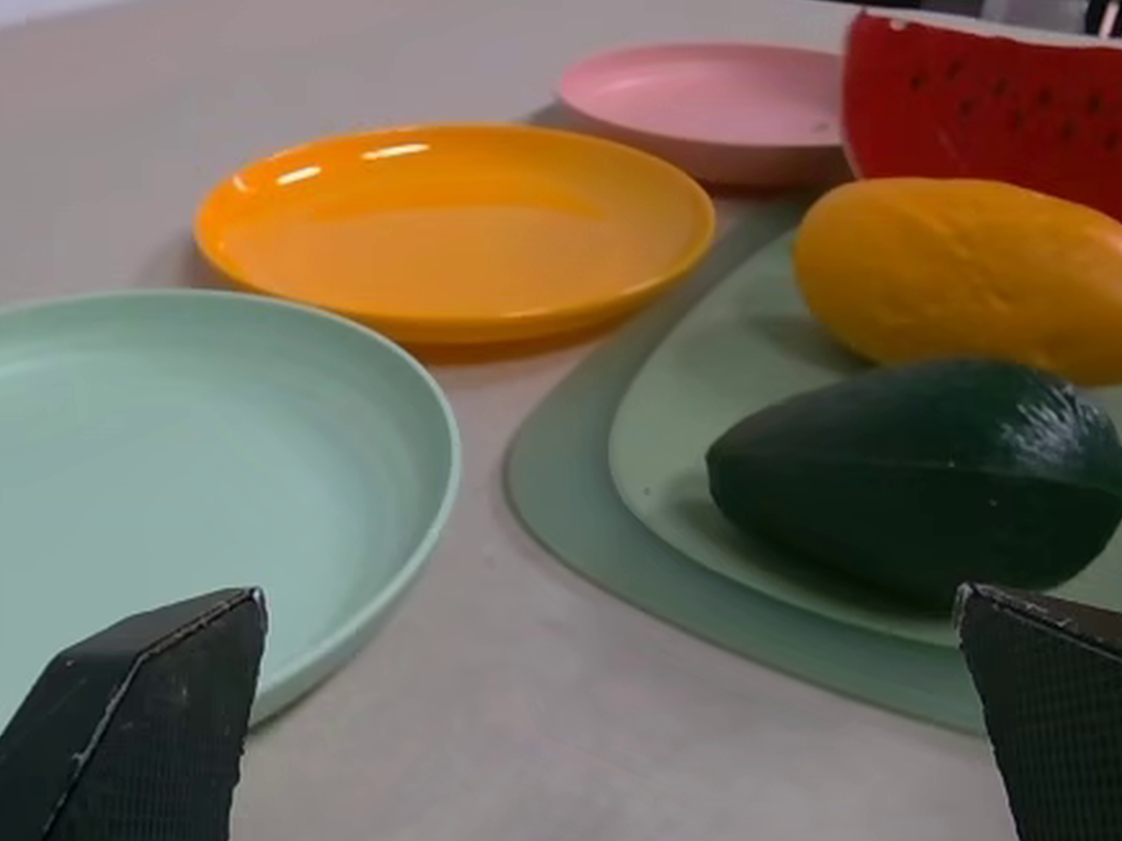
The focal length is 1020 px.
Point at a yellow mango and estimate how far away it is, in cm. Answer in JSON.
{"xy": [919, 269], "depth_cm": 27.9}
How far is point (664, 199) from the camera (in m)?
0.400
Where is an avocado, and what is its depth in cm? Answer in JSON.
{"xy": [919, 478], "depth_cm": 20.3}
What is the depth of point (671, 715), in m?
0.213
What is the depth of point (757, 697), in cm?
21.6
